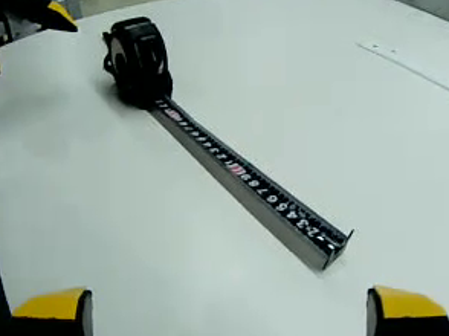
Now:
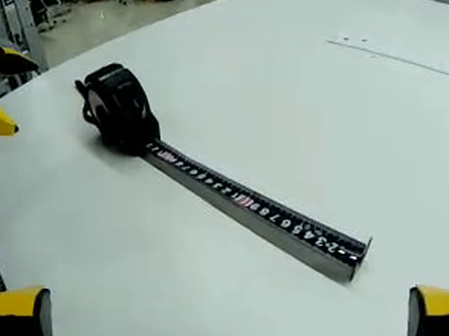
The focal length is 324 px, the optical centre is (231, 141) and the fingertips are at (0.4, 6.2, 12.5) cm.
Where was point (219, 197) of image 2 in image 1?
[212, 161]
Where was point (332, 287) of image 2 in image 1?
[304, 272]
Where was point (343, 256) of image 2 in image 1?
[321, 242]
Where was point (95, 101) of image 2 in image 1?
[116, 49]
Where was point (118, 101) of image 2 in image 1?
[138, 51]
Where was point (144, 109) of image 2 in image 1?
[161, 64]
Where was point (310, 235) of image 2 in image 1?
[293, 216]
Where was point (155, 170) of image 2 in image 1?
[158, 125]
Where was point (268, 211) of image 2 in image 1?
[257, 183]
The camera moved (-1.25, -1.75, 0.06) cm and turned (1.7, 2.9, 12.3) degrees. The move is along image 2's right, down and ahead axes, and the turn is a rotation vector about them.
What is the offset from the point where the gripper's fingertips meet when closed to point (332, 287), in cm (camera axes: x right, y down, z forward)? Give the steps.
Same point in image 1: (304, 272)
Lens distortion: too large to triangulate
Depth ~ 19.2 cm
Right of the camera ~ 6.6 cm
Down from the camera ~ 9.7 cm
Offset = (right, down, depth) - fingertips = (6.6, 9.7, 19.2) - (0.4, 6.2, 12.5) = (6.2, 3.5, 6.7) cm
Between the fingers? no
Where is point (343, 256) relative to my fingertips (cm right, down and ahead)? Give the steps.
Same point in image 1: (321, 242)
Lens distortion: too large to triangulate
Depth ~ 19.5 cm
Right of the camera ~ 7.3 cm
Down from the camera ~ 7.6 cm
Offset = (right, down, depth) - fingertips = (7.3, 7.6, 19.5) - (0.4, 6.2, 12.5) = (6.9, 1.4, 7.0) cm
Between the fingers? no
